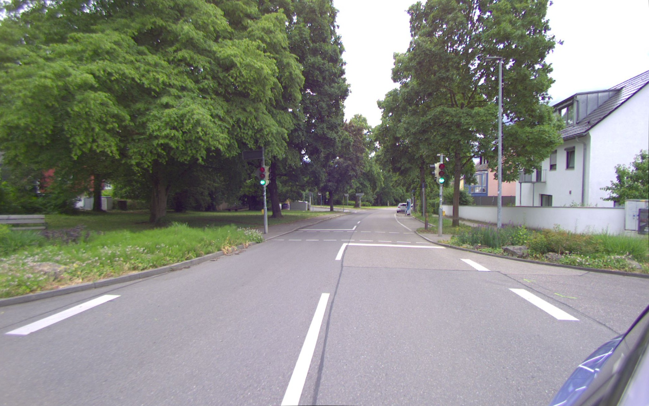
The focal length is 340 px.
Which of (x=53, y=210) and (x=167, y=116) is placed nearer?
(x=167, y=116)

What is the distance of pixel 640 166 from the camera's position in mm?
14754

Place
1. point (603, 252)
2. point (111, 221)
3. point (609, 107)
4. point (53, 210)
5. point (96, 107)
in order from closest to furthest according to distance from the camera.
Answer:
point (603, 252) < point (96, 107) < point (609, 107) < point (111, 221) < point (53, 210)

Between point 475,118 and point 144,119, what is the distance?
12.4m

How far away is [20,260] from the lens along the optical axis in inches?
217

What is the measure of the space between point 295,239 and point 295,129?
847 centimetres

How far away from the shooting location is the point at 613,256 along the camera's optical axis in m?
7.48

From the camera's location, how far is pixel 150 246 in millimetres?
7176

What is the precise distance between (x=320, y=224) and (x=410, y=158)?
14019 mm

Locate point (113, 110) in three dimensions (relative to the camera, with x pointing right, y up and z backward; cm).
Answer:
(-615, 255, -1001)

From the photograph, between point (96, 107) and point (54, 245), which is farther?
point (96, 107)

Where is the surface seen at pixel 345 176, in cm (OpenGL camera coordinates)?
(347, 300, -4553)

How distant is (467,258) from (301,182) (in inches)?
748

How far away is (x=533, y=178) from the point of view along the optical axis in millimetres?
25215

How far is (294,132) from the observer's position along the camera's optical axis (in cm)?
1945

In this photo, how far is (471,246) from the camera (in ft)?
34.1

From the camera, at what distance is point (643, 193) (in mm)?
13781

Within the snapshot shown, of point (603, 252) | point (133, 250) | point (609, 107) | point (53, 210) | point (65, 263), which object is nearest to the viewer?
point (65, 263)

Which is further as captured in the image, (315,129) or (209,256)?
(315,129)

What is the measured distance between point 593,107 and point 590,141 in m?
3.82

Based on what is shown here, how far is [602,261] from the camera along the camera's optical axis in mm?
7371

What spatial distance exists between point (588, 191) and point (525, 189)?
35.7ft

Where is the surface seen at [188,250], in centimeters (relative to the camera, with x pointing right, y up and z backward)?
(-303, -113, -770)
